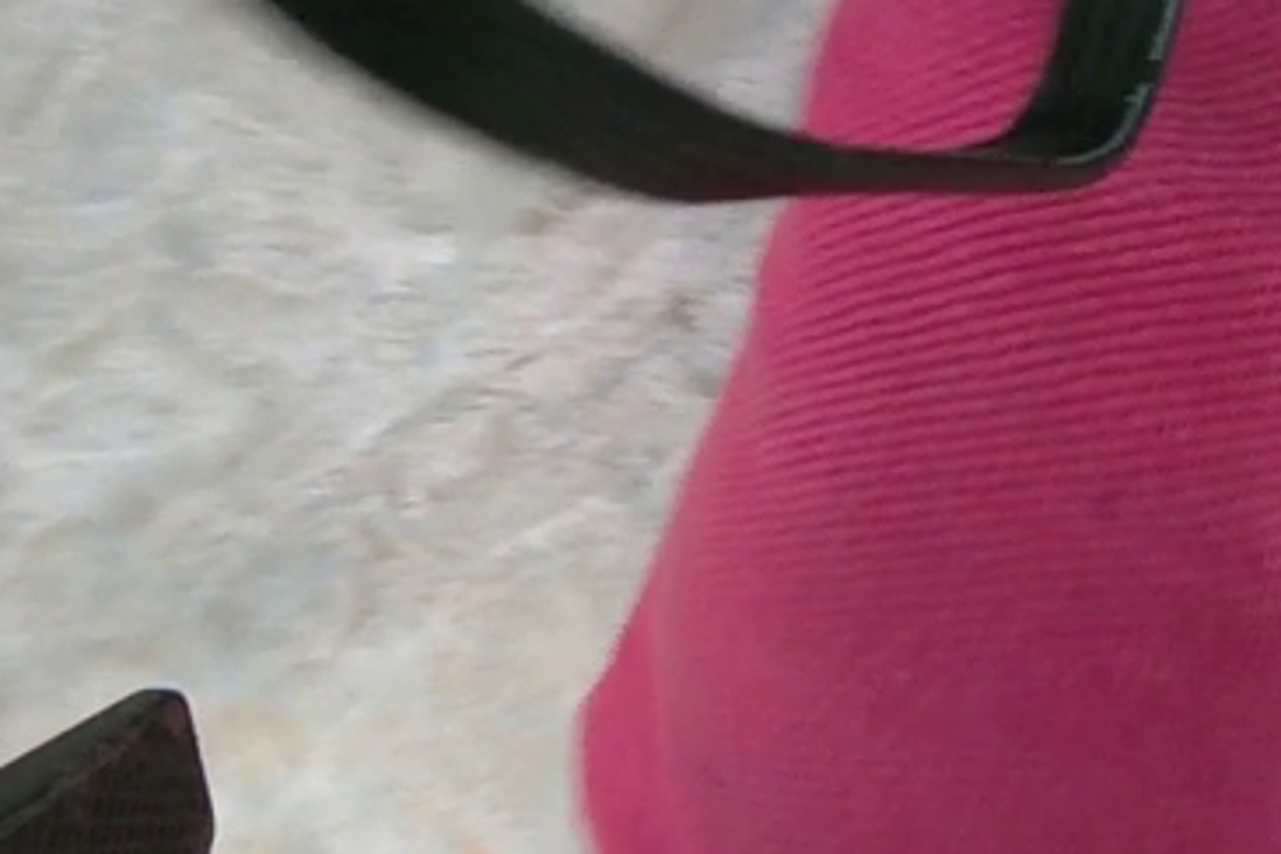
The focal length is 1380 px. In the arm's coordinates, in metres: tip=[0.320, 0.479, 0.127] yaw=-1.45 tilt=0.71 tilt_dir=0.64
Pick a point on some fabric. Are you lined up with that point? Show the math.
Fabric: at (1146, 551)
Spot straight below the gripper: (936, 730)
Offset right in the picture ≈ 0.017 m
Offset up in the picture ≈ 0.014 m
Picture right, in the arm's axes = (cos(yaw), sin(yaw)) = (cos(-1.45), sin(-1.45)) = (0.121, -0.993)
Picture up, in the arm's axes = (-sin(yaw), cos(yaw)) = (0.993, 0.121)
Move = offset right * picture right + offset up * picture up = 0.017 * (0.121, -0.993) + 0.014 * (0.993, 0.121) = (0.016, -0.015) m
Target = tip + move = (0.320, 0.479) + (0.016, -0.015) = (0.336, 0.464) m
Distance to move = sqrt(0.016^2 + (-0.015)^2) = 0.022 m
Lined up (within 0.02 m)? 0.022 >= 0.02, so no
